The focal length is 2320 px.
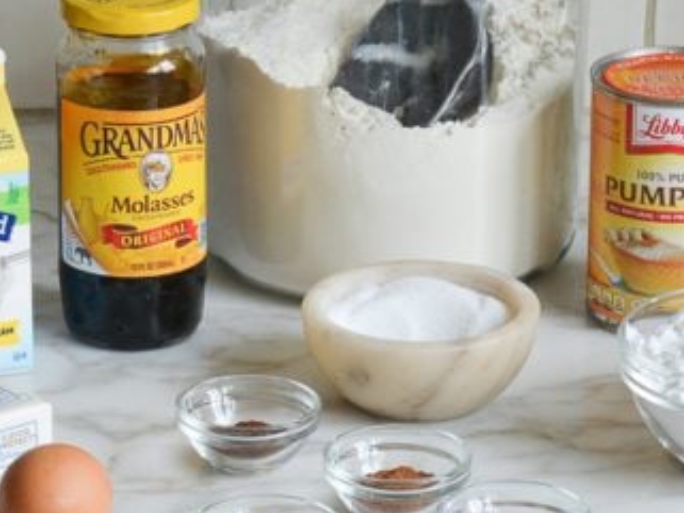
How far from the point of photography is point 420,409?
1305mm

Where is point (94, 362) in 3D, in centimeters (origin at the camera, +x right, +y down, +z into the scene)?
(-15, 6, 140)

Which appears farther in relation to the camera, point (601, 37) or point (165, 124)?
point (601, 37)

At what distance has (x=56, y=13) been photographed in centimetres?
172

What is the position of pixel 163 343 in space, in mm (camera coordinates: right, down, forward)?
(-108, 53, 1418)

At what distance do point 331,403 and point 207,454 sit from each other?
11cm

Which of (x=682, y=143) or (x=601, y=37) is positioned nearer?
(x=682, y=143)

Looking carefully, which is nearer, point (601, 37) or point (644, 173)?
point (644, 173)

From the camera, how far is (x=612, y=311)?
1433 mm

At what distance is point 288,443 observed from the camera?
4.14ft

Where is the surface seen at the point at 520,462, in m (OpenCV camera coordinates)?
(0.10, 0.11, 1.28)

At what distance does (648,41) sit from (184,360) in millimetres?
509

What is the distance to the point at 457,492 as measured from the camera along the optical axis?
121 centimetres

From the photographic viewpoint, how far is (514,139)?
1.44 m

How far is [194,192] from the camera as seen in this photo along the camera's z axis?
4.51 ft

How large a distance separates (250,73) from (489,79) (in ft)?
0.49

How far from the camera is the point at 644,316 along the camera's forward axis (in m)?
1.33

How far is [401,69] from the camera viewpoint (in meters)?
1.42

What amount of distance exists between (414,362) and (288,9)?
281 millimetres

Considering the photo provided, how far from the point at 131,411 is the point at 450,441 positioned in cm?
20

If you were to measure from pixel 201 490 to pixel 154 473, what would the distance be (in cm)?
3
